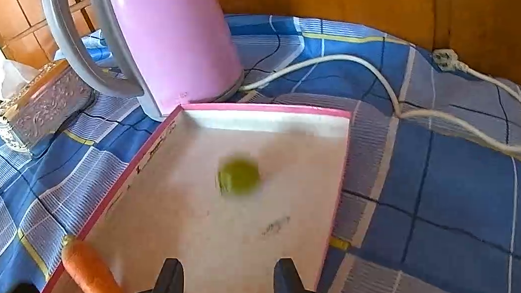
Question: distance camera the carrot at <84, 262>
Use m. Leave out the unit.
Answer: 0.20

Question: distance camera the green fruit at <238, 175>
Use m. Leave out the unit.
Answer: 0.24

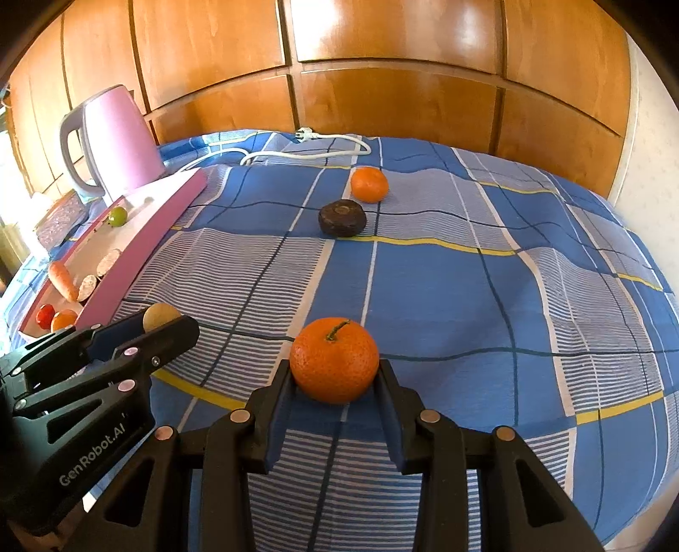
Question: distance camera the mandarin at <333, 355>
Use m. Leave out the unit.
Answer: 0.10

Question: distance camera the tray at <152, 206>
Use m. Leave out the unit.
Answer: 0.30

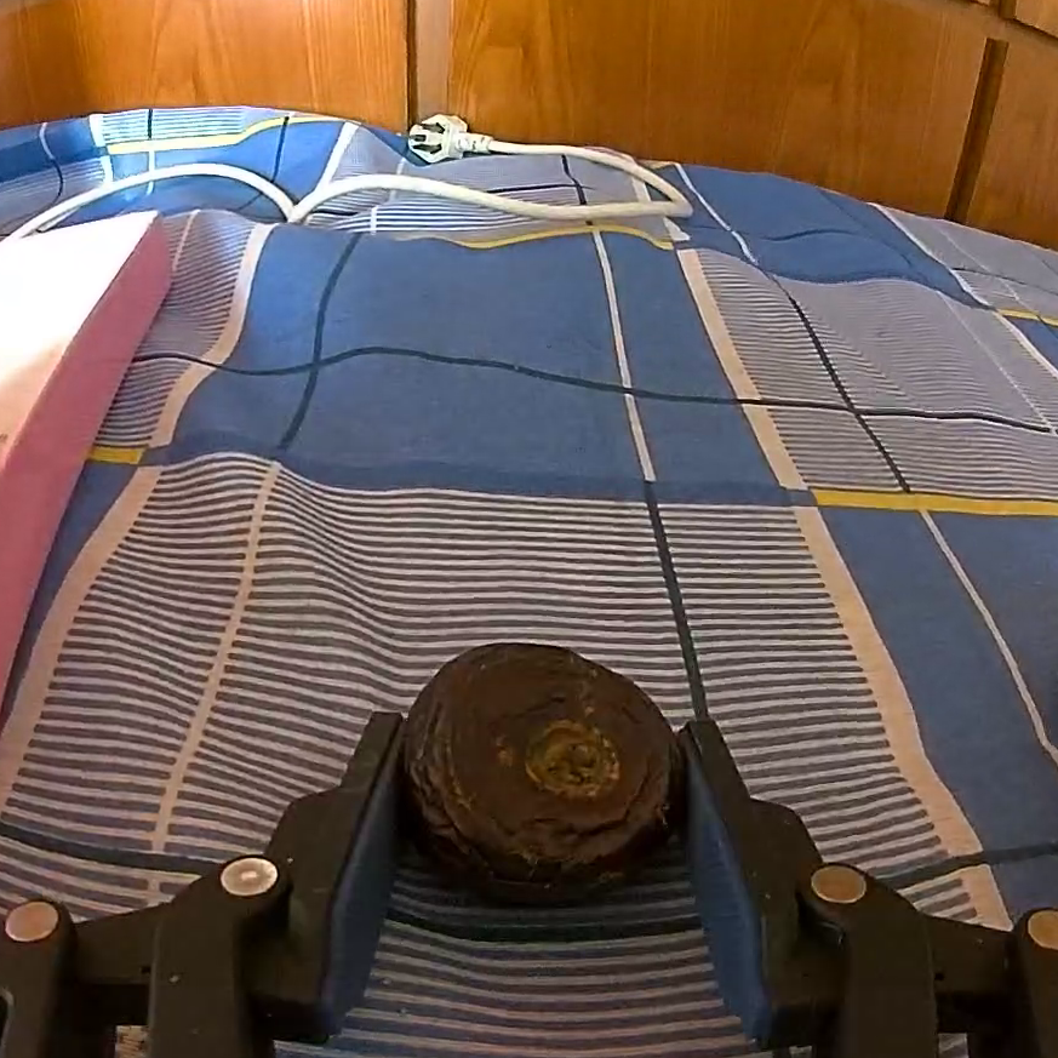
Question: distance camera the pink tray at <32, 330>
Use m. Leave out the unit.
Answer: 0.22

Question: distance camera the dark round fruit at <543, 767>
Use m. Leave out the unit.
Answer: 0.10

